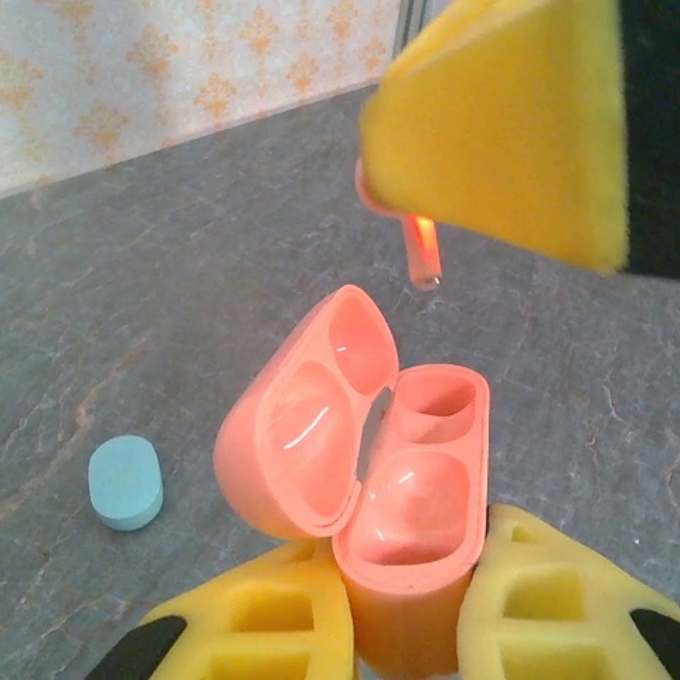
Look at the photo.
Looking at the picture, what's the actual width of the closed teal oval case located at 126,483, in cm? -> about 4.3 centimetres
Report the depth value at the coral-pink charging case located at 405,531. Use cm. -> about 8.1 centimetres
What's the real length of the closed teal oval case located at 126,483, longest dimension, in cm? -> about 6.1 centimetres
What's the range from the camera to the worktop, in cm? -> about 49.5 centimetres
